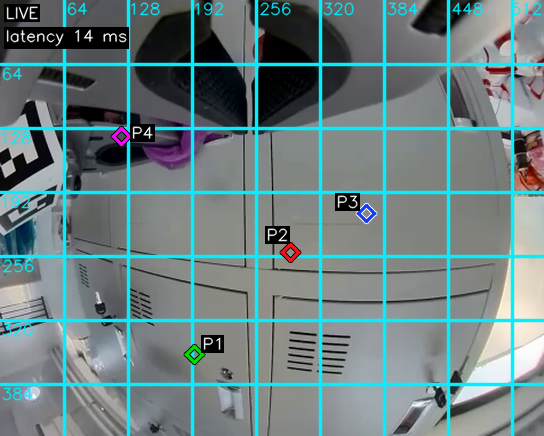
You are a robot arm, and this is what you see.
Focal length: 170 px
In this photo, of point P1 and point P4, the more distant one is point P1.
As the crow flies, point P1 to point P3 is 12 inches.
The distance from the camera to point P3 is 6 inches.
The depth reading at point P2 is 7 inches.
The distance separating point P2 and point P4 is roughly 8 inches.
